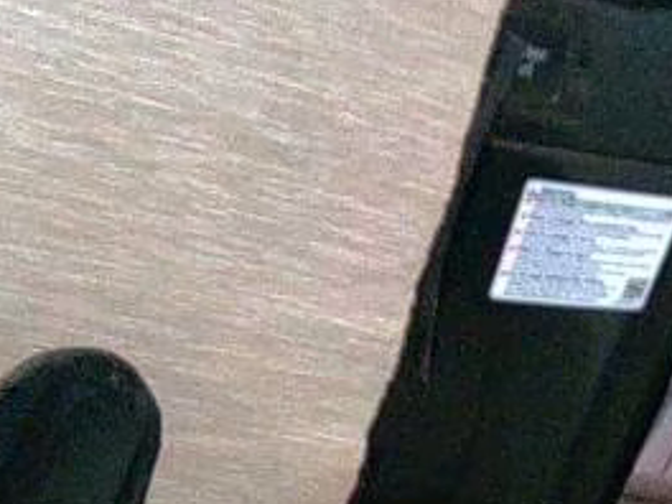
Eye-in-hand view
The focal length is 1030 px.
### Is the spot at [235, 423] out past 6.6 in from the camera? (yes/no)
yes

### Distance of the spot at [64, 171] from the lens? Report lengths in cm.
31.1 cm.

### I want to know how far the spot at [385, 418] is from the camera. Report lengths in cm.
Depth: 36.8 cm.

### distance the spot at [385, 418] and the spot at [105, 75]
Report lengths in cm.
It comes to 15.3 cm.

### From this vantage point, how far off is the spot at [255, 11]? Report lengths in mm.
Approximately 301 mm.

